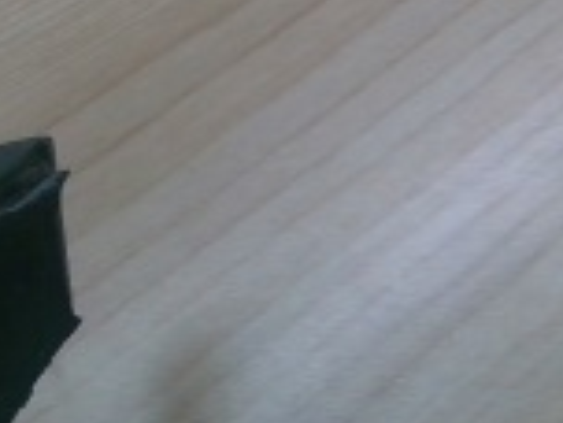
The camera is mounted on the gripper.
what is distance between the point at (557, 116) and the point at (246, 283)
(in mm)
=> Just about 63mm.
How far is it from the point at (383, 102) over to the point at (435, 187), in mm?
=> Roughly 19mm.
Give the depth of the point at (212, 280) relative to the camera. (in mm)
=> The point at (212, 280) sits about 137mm away.
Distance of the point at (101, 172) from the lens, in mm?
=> Depth: 147mm.
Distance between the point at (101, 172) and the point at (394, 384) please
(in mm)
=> approx 63mm
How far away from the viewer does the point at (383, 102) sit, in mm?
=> The point at (383, 102) sits about 147mm away.
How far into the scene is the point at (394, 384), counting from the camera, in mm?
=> Roughly 128mm.
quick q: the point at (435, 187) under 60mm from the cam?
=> no
